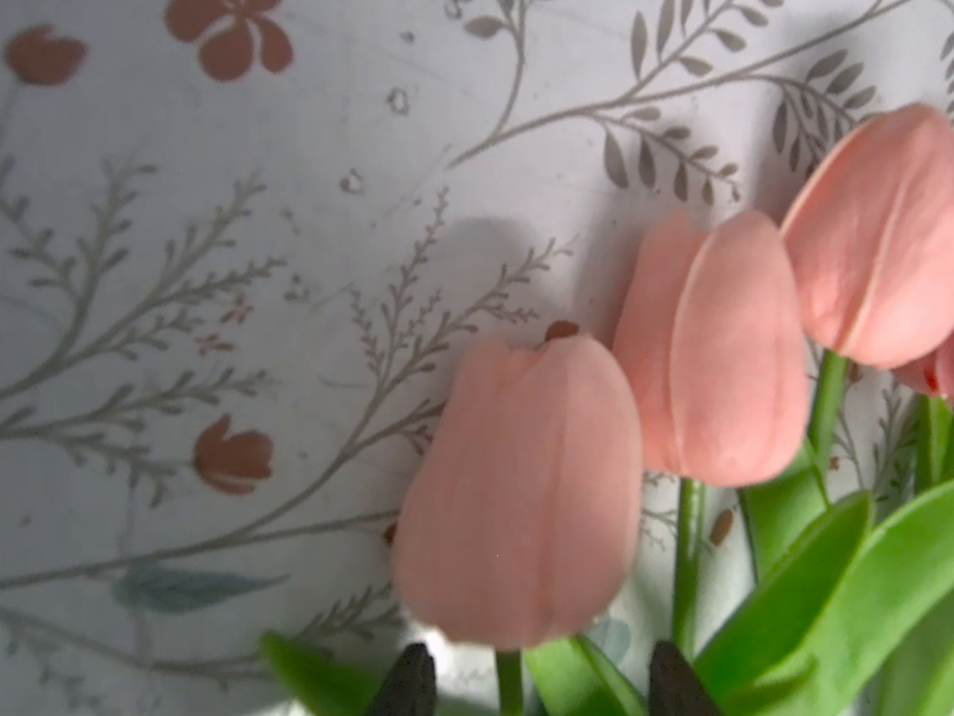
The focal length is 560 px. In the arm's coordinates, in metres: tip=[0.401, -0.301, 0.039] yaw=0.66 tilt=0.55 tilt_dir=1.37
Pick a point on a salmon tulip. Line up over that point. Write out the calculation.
Salmon tulip: pixel (891, 221)
Spot straight below the gripper: (529, 657)
Offset right in the image ≈ 0.055 m
Offset up in the image ≈ 0.070 m
Image right, in the arm's axes = (cos(yaw), sin(yaw)) = (cos(0.66), sin(0.66)) = (0.790, 0.613)
Image up, in the arm's axes = (-sin(yaw), cos(yaw)) = (-0.613, 0.790)
Move = offset right · image right + offset up · image up = 0.055 · (0.790, 0.613) + 0.070 · (-0.613, 0.790) = (0.001, 0.089) m
Target = tip + move = (0.401, -0.301) + (0.001, 0.089) = (0.402, -0.212) m
Distance to move = √(0.001² + 0.089²) = 0.089 m
Already lined up (within 0.02 m)? 0.089 ≥ 0.02, so no
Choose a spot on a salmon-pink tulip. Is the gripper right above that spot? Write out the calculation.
Salmon-pink tulip: pixel (707, 333)
Spot straight below the gripper: (529, 657)
Offset right in the image ≈ 0.021 m
Offset up in the image ≈ 0.055 m
Image right, in the arm's axes = (cos(yaw), sin(yaw)) = (cos(0.66), sin(0.66)) = (0.790, 0.613)
Image up, in the arm's axes = (-sin(yaw), cos(yaw)) = (-0.613, 0.790)
Move = offset right · image right + offset up · image up = 0.021 · (0.790, 0.613) + 0.055 · (-0.613, 0.790) = (-0.017, 0.056) m
Target = tip + move = (0.401, -0.301) + (-0.017, 0.056) = (0.384, -0.245) m
Distance to move = √((-0.017)² + 0.056²) = 0.059 m
Lined up (within 0.02 m)? 0.059 ≥ 0.02, so no
